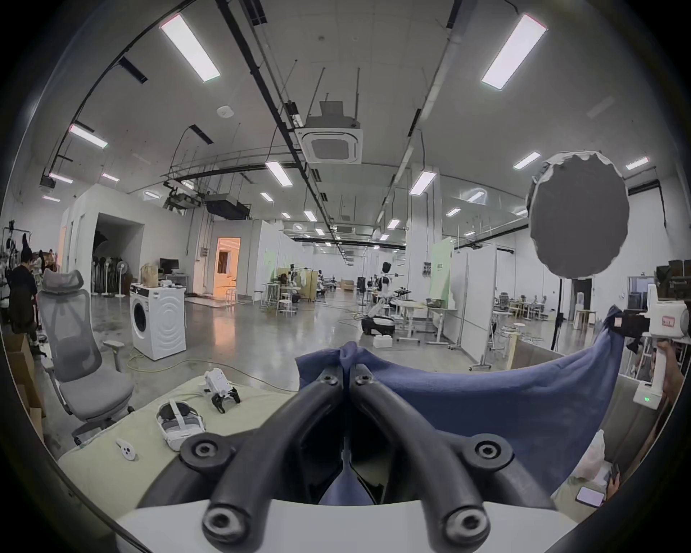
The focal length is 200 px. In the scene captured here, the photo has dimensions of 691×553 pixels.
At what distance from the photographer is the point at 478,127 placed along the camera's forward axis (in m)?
3.452

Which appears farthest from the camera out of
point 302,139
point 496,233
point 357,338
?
point 496,233

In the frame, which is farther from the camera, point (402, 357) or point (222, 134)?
point (222, 134)

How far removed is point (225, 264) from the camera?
664.4 cm

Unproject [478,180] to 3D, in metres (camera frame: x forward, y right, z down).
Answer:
(5.779, 4.720, -3.448)

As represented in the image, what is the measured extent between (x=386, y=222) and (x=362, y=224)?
93.6cm

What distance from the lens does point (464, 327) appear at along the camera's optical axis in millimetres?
3172

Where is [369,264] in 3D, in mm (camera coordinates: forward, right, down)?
(7409, 868, -457)

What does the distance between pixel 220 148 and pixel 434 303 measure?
303.69 inches

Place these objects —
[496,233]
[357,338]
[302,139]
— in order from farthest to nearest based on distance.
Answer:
1. [496,233]
2. [357,338]
3. [302,139]

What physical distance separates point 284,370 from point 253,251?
17.684 ft

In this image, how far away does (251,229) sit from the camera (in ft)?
21.865

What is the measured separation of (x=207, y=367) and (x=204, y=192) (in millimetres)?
6694

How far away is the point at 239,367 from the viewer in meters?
2.121

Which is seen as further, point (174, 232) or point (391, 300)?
point (174, 232)

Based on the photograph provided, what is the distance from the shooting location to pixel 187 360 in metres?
1.870

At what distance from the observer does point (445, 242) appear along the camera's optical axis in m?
3.940

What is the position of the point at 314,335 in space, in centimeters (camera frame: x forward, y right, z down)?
(389.5, -62.5, 116.2)

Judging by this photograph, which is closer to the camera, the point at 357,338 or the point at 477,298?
the point at 477,298

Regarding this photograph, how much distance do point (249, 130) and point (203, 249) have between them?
4474 millimetres

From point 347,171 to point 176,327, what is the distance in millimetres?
6840

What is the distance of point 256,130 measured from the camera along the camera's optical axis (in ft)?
14.706

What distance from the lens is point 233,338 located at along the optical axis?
10.028 ft
